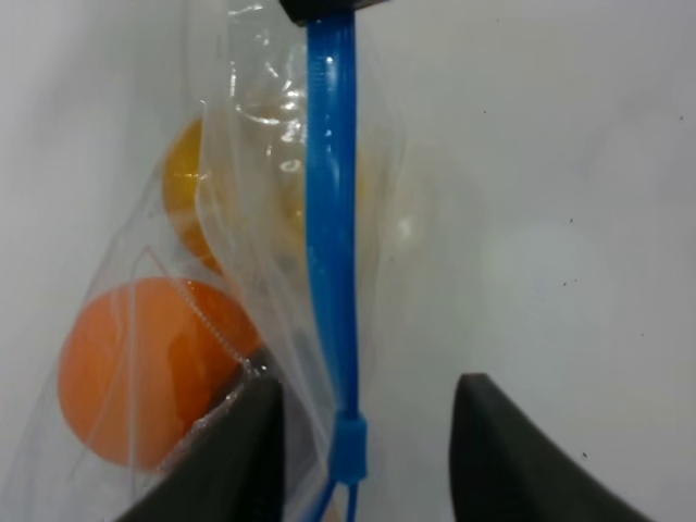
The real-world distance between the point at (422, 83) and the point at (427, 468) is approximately 16 centimeters.
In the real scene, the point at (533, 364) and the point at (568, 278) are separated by 3 centimeters, point to point.
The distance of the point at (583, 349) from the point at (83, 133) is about 33 centimeters.
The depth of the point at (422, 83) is 29 centimeters.
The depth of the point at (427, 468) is 27 centimeters.
